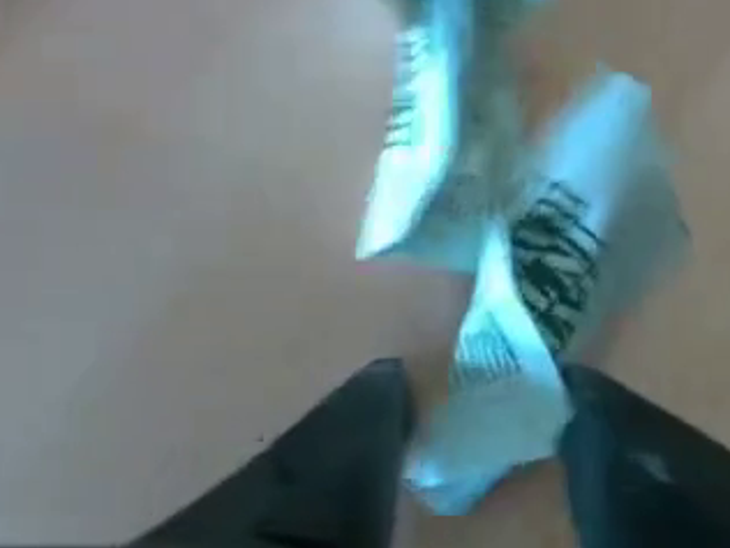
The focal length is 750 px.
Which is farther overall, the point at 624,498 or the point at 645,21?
the point at 645,21

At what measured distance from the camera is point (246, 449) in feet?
0.312

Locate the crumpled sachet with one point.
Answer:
(479,438)

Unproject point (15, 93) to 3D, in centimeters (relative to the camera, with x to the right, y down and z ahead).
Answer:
(-3.9, -2.0, 8.7)

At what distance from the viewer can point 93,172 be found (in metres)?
0.089

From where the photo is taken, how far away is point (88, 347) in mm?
91

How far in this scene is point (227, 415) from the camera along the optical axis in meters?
0.094

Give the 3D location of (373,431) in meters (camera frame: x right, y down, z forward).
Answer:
(0.001, 0.018, 0.085)

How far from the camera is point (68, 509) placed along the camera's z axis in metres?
0.093

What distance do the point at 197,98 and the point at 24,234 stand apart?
0.025 metres

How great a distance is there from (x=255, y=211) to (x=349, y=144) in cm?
1.5

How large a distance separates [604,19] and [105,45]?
6.5 cm

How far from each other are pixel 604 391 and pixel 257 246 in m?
0.047

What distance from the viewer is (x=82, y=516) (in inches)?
3.67

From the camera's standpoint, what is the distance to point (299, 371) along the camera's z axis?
95 millimetres

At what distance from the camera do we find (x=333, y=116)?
94 mm

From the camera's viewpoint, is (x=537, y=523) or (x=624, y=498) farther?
(x=537, y=523)
